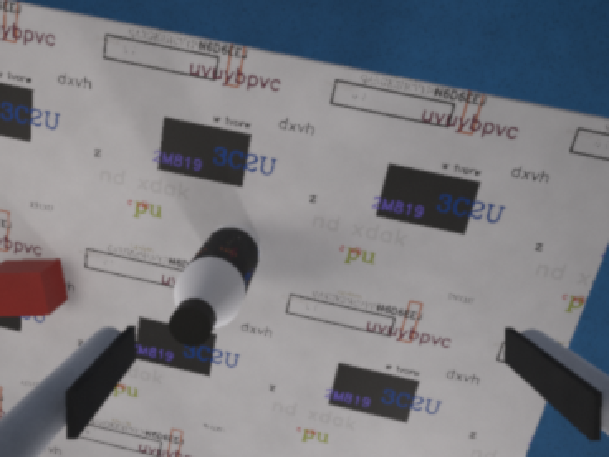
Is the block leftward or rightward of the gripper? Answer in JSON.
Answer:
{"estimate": "left"}
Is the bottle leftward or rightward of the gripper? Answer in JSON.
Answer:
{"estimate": "left"}
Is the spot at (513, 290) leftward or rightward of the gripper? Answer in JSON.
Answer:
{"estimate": "right"}
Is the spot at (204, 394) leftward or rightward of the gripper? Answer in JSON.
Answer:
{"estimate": "left"}
